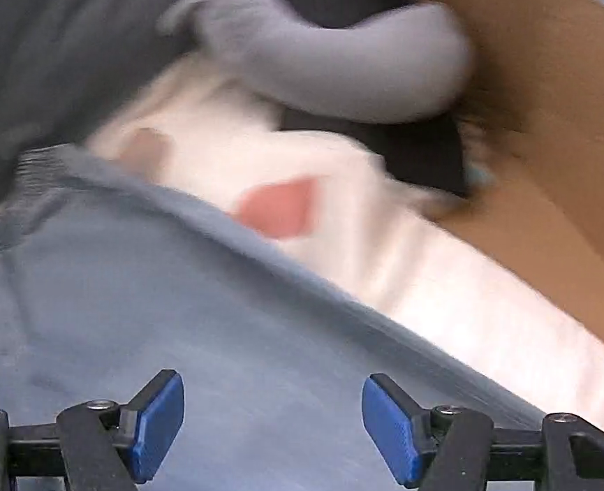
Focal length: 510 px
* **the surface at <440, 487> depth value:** 6.7 cm.
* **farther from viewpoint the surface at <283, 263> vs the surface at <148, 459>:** The surface at <283, 263>.
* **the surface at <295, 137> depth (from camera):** 46.1 cm.
